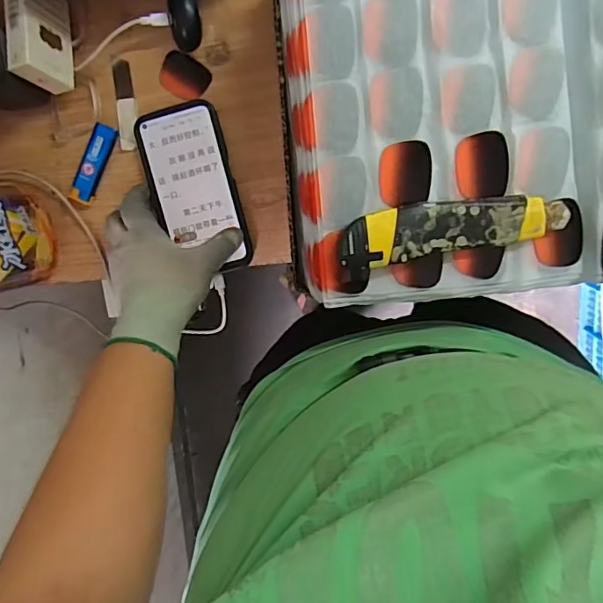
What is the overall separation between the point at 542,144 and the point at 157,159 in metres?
0.33

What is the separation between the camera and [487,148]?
373mm

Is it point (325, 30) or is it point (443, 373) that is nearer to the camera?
point (443, 373)

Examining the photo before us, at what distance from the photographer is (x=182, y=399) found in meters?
1.34

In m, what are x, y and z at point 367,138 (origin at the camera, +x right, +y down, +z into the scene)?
(0.047, -0.118, 0.368)

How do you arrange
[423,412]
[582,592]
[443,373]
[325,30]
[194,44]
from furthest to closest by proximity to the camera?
[194,44]
[325,30]
[443,373]
[423,412]
[582,592]

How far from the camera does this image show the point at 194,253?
44.2 centimetres

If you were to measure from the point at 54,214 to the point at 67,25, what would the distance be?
0.596 feet

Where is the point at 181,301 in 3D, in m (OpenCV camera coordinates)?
(-0.101, -0.001, 0.426)

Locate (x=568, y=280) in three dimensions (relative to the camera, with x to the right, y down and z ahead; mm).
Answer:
(198, -17, 400)

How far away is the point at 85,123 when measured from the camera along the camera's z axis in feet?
1.61

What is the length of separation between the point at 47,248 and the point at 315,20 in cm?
32.2

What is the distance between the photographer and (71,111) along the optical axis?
0.48m

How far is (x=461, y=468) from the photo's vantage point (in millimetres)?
235

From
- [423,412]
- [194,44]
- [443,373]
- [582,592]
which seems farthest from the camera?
[194,44]

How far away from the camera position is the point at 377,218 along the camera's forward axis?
0.37 m

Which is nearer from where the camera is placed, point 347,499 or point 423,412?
point 347,499

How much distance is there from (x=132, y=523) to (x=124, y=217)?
260 millimetres

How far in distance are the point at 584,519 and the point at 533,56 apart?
0.30 metres

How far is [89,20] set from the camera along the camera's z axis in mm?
468

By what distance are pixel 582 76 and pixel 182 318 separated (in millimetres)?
345

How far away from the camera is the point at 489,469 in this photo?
237 millimetres
